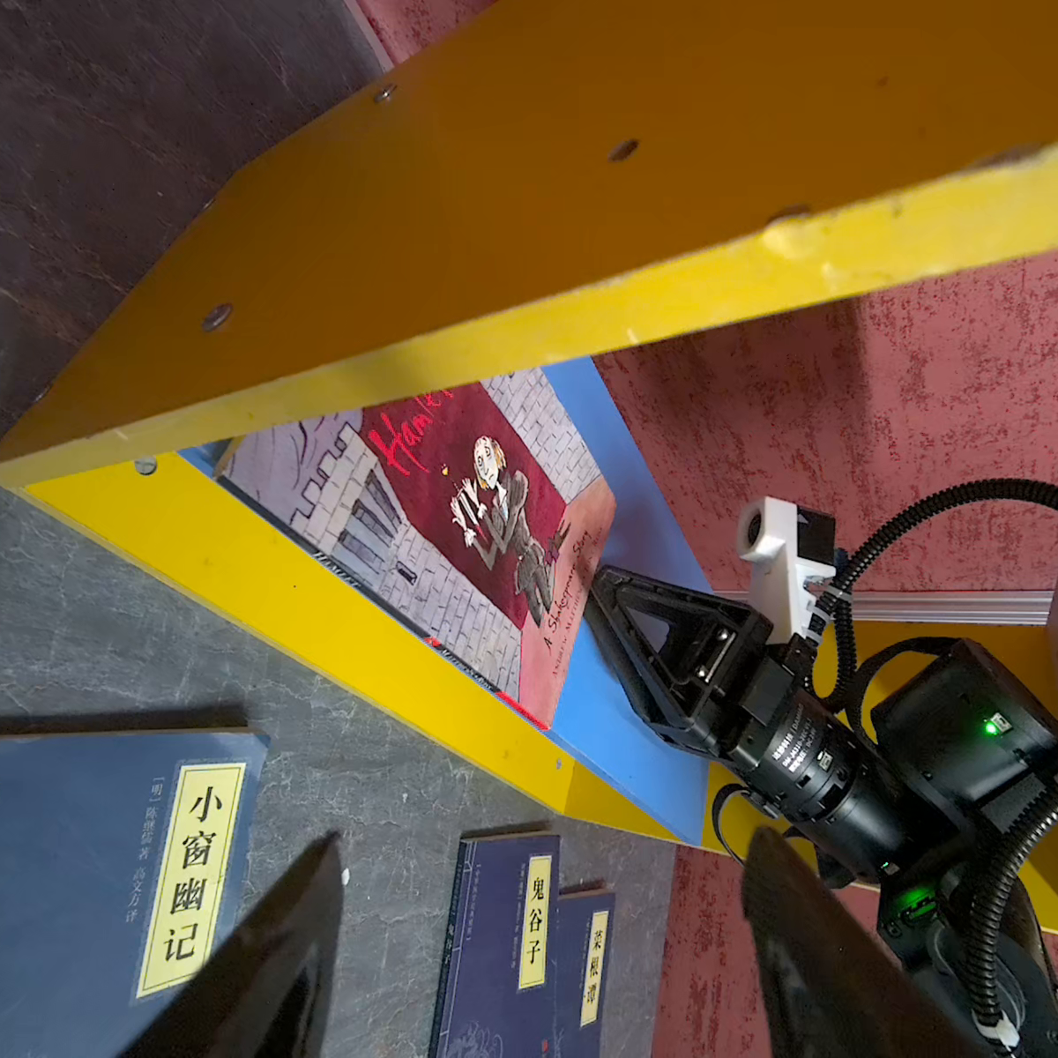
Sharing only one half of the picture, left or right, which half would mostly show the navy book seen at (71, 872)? Left
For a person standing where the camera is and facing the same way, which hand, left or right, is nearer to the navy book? Left
